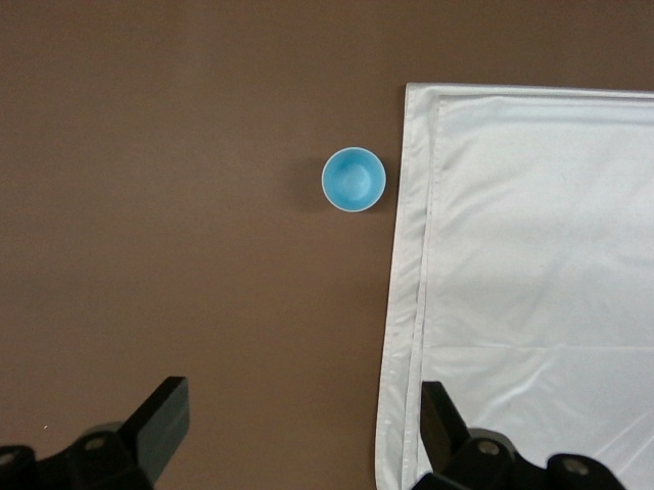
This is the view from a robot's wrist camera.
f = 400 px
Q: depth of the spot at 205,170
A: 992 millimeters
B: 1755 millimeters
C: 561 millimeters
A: C
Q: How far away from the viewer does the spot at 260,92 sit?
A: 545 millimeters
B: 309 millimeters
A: A
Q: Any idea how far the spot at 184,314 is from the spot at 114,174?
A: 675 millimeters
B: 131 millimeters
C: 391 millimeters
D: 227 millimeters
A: D
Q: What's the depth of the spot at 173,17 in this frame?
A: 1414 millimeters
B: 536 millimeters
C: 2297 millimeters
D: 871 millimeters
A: B
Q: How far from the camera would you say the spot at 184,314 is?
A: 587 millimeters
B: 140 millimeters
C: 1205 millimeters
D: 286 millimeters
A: A
